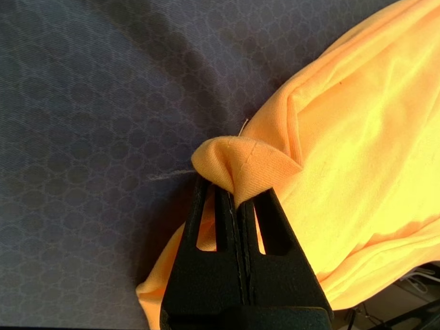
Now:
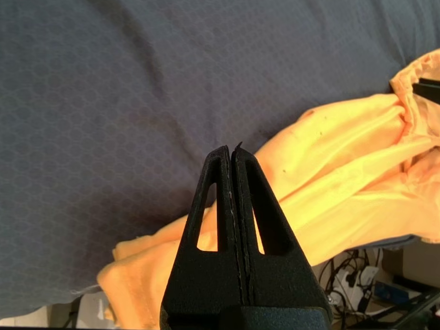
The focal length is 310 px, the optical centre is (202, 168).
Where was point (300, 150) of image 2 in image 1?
[378, 209]
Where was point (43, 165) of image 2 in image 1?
[61, 278]
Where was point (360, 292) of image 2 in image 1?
hidden
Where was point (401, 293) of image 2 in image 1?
hidden
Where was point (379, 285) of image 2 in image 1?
hidden
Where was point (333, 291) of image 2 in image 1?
hidden
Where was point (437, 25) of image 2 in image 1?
out of view
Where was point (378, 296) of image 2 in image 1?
hidden
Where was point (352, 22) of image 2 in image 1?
out of view
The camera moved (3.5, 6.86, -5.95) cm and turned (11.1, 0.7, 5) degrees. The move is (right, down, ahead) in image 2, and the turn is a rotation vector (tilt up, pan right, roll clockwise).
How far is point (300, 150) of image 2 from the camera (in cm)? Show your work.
Same point in image 1: (378, 209)
Lens distortion: small
Without the rotation = (378, 209) rotated by (-11.1, -0.7, -5) degrees = (386, 256)
Shift in y = 256 − 150 = 106 px
Pixels from centre = 256 − 168 = 88 px
Depth = (focal length × move down − pixels from centre × move ahead) ÷ shift = (310 × 6.86 − 88 × (-5.95)) ÷ 106 = (2126.6 − (-523.6)) ÷ 106 = 2650.2 ÷ 106 = 25.0 cm
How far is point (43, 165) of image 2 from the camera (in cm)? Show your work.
Same point in image 1: (61, 278)
Lens distortion: small
Without the rotation = (61, 278) rotated by (-11.1, -0.7, -5) degrees = (56, 366)
Shift in y = 366 − 165 = 201 px
Pixels from centre = 366 − 168 = 198 px
Depth = (focal length × move down − pixels from centre × move ahead) ÷ shift = (310 × 6.86 − 198 × (-5.95)) ÷ 201 = (2126.6 − (-1178.1)) ÷ 201 = 3304.7 ÷ 201 = 16.4 cm
